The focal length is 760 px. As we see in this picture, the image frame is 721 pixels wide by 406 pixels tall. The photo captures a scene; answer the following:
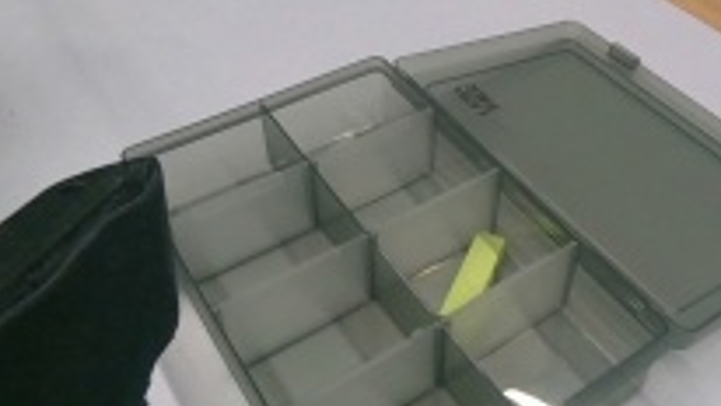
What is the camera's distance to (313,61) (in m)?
0.448

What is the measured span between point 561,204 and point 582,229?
17mm

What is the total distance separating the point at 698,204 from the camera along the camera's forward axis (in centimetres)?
34.6

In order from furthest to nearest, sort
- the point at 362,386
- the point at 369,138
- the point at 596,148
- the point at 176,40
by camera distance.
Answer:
the point at 176,40, the point at 596,148, the point at 369,138, the point at 362,386

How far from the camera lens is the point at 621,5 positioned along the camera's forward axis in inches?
18.76

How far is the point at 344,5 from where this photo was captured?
1.603 ft

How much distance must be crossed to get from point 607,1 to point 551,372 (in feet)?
0.933

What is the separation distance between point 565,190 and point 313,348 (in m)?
0.139

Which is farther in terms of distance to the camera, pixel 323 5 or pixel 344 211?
pixel 323 5

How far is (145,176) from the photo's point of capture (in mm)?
88

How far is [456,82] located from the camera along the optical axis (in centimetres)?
40.1

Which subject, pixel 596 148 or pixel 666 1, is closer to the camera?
pixel 596 148

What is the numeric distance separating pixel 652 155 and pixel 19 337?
35.1 centimetres

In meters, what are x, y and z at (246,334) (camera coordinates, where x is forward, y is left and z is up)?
(0.294, 0.041, -0.048)

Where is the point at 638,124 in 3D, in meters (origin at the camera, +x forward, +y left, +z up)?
(0.386, -0.147, 0.042)

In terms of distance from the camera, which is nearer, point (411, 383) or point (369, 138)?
point (411, 383)

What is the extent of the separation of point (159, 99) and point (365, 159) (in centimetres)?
14.5

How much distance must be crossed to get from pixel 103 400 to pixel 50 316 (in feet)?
0.043

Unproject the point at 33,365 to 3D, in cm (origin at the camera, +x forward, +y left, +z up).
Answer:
(6.9, 2.7, -1.3)

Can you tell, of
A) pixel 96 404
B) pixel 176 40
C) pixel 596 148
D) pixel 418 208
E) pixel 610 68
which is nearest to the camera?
pixel 96 404

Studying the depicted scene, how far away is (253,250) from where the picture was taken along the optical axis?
1.121ft

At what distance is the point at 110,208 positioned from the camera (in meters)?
0.081

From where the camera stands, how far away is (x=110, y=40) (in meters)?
0.471
